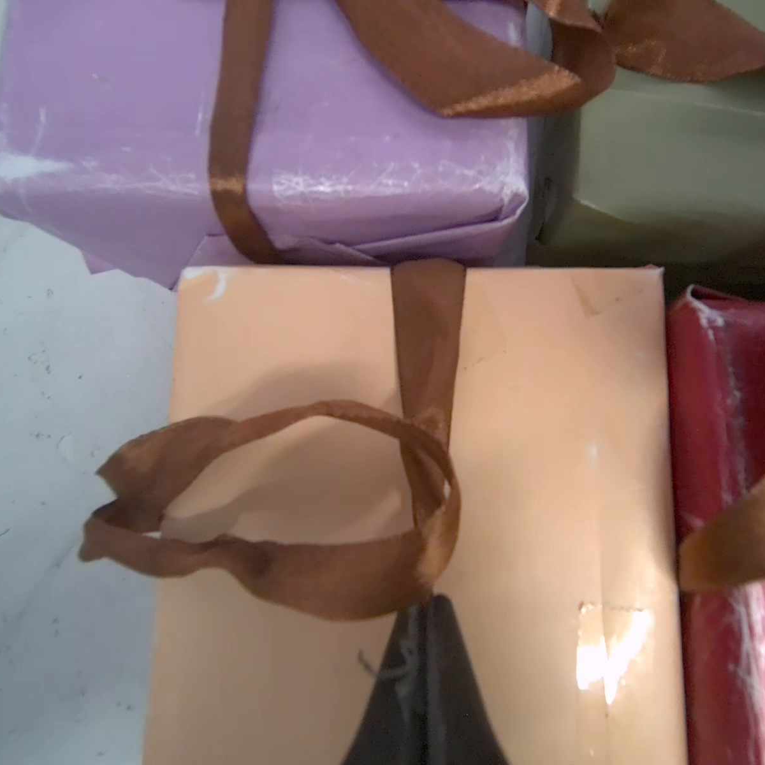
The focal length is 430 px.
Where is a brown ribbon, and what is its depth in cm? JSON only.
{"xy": [150, 468], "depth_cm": 10.4}
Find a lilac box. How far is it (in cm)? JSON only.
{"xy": [380, 182], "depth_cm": 10.1}
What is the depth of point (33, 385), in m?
0.172
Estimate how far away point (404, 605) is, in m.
0.088
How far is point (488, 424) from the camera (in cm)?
10.7
